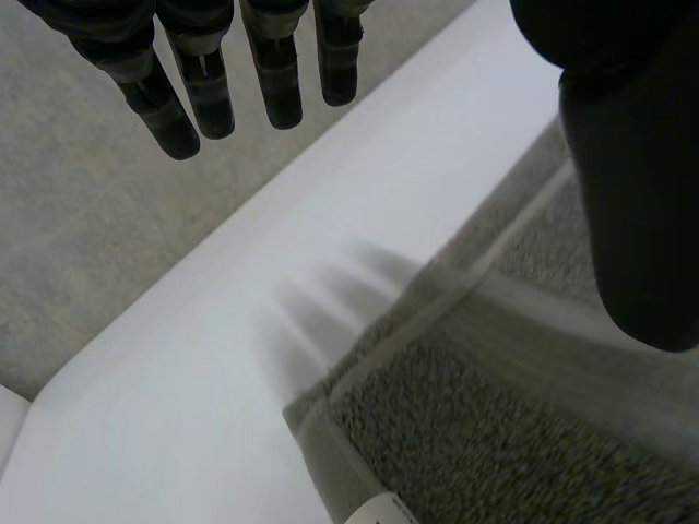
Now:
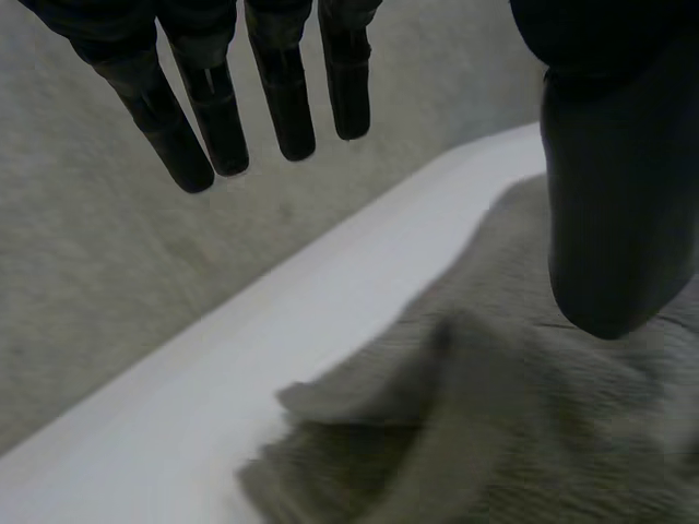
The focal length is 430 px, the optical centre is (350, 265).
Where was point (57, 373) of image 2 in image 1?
[232, 164]
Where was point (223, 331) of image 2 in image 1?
[399, 101]
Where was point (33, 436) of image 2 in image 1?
[224, 223]
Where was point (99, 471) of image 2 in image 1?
[336, 214]
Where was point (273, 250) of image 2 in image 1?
[421, 24]
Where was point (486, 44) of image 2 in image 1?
out of view
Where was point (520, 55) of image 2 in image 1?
out of view
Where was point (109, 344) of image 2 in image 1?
[273, 134]
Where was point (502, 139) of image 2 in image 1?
out of view
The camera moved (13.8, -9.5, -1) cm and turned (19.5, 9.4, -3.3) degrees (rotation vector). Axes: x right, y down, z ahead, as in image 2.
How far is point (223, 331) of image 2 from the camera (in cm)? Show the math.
In image 1: (399, 101)
Lens distortion: small
Corrected for the turn = (399, 101) rotated by (-19.5, -9.4, 3.3) degrees = (331, 256)
Parallax in x = 331 - 223 = 108 px
Pixels from centre = 331 - 350 = -19 px
Depth = (focal length · move right - pixels from centre · move ahead) / parallax = (430 · 13.8 - (-19) · (-1)) / 108 = (5934 - 19) / 108 = 5915 / 108 = 54.8 cm
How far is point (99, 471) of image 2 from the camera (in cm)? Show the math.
In image 1: (336, 214)
Lens distortion: small
Corrected for the turn = (336, 214) rotated by (-19.5, -9.4, 3.3) degrees = (262, 360)
Parallax in x = 262 - 99 = 163 px
Pixels from centre = 262 - 350 = -88 px
Depth = (focal length · move right - pixels from centre · move ahead) / parallax = (430 · 13.8 - (-88) · (-1)) / 163 = (5934 - 88) / 163 = 5846 / 163 = 35.9 cm
